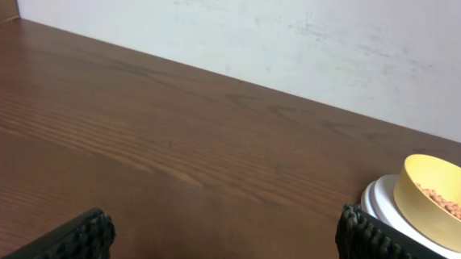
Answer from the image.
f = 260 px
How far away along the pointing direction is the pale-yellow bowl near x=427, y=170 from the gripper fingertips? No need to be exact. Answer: 21cm
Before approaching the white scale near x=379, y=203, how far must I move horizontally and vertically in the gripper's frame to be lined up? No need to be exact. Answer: right 18cm, down 14cm
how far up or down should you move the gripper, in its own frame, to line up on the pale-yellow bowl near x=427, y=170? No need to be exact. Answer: down 12cm
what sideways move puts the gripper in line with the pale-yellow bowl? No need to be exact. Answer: right 26cm
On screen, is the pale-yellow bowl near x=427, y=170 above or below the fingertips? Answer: above
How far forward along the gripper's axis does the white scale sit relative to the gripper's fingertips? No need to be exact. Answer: 17cm
